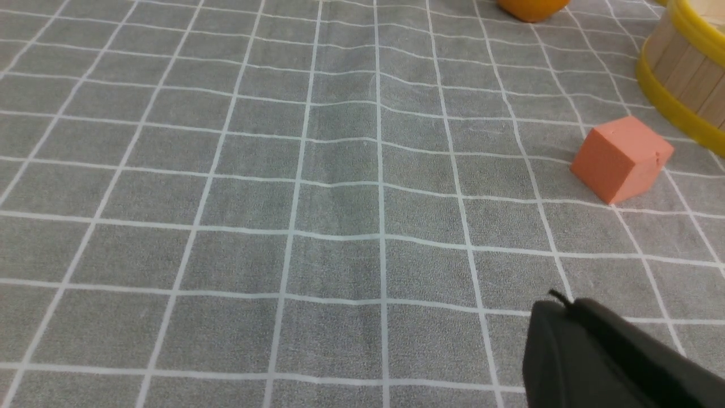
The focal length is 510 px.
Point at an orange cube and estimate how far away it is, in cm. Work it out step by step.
Position in the image: (625, 153)
Opposite edges: (595, 193), (645, 125)
Apparent span = √((645 − 595)² + (193 − 125)²) = 84 px
True span ≈ 5.1 cm
Distance from the camera = focal length × true span / apparent span = 510 × 5.1 / 84 = 31.0 cm
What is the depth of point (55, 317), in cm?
22.0
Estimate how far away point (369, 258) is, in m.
0.26
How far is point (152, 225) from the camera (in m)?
0.26
